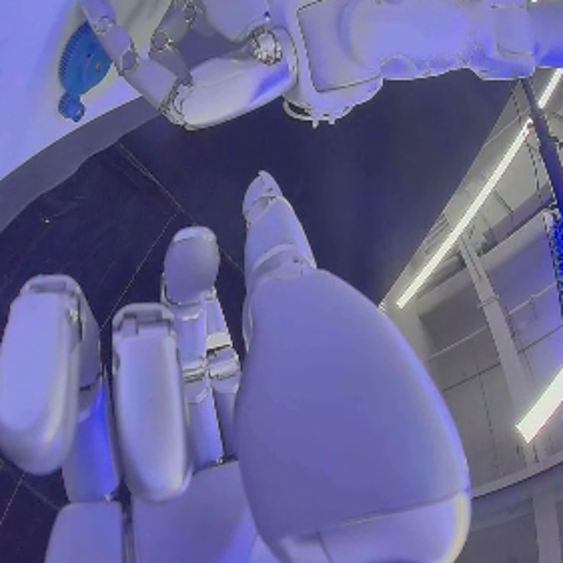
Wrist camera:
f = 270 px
Q1. I need to know: is pixel column 499, row 333 nearer the camera than pixel column 103, row 213 is?
A1. Nope

Q2. If I'm looking through this camera, how far away is pixel column 59, row 57? [centimetres]
A2. Somewhere near 14.6 cm.

Q3. What is the depth value of pixel column 387, row 257? [centimetres]
A3. It's 121.4 cm away.

Q4. For this image, determine the depth of pixel column 153, row 227. [centimetres]
A4. Close to 89.5 cm.

Q5. From this vantage point, how far off is pixel column 435, row 301? [centimetres]
A5. About 267.9 cm from the camera.

Q6. What's the camera's distance to pixel column 137, row 201? [centimetres]
A6. About 84.4 cm from the camera.

